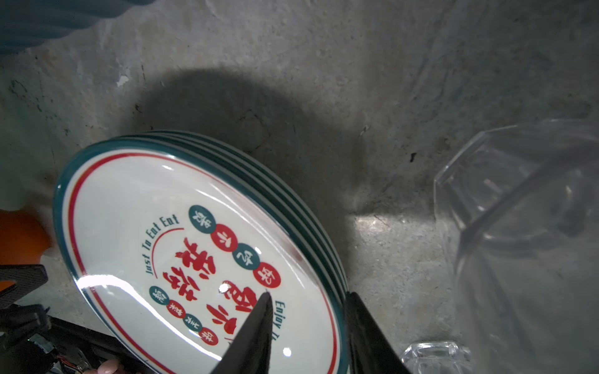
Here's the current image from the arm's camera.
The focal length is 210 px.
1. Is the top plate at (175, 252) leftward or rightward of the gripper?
left
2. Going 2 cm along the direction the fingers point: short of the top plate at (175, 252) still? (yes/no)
Yes
